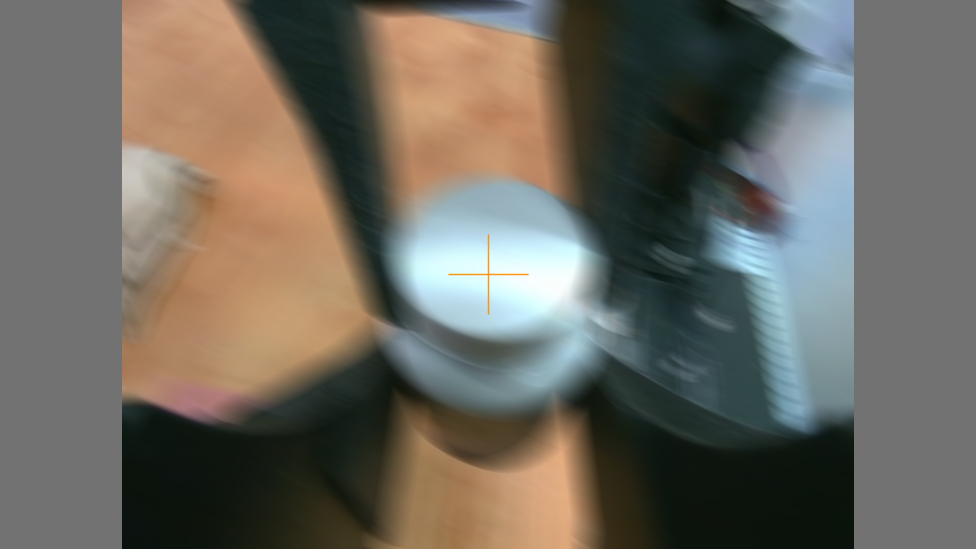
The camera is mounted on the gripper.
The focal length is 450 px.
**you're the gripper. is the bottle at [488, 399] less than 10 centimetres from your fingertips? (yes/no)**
Yes.

